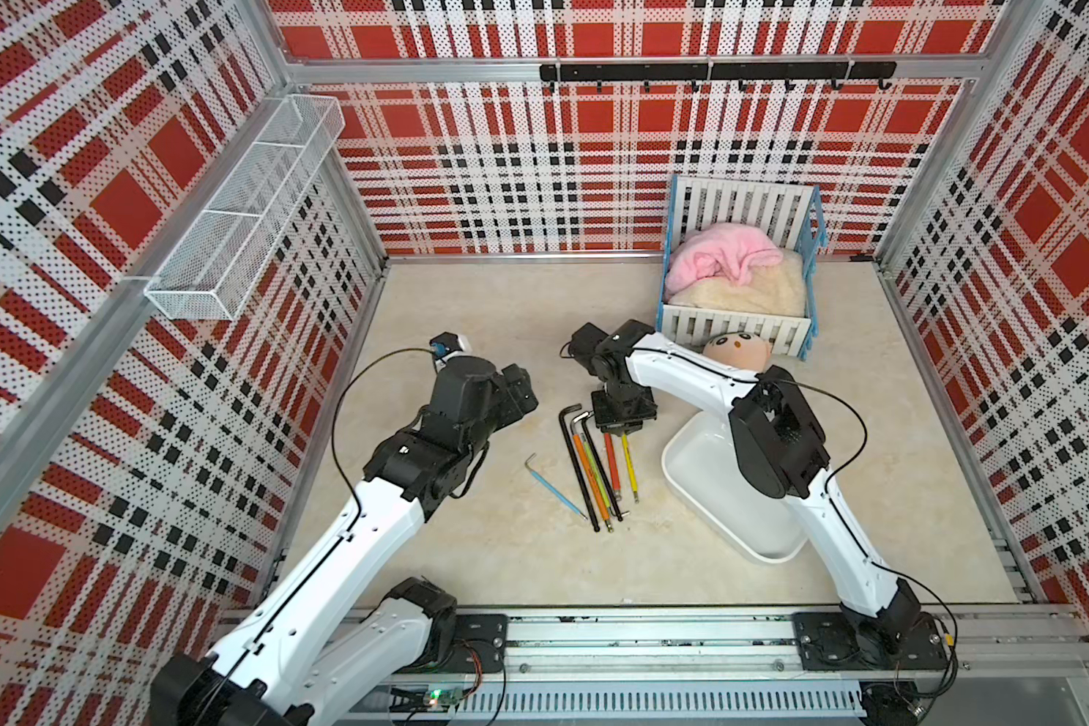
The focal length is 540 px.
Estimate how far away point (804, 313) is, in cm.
104.0
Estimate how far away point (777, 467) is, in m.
0.585
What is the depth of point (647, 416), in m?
0.873
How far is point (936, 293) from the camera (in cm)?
110.2
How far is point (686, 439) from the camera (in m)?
0.903
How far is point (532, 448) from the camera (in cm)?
94.5
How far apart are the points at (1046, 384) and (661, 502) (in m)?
0.623
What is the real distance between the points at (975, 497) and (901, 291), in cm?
48.5
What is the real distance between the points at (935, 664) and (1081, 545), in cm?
27.5
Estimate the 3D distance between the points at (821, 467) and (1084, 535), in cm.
47.2
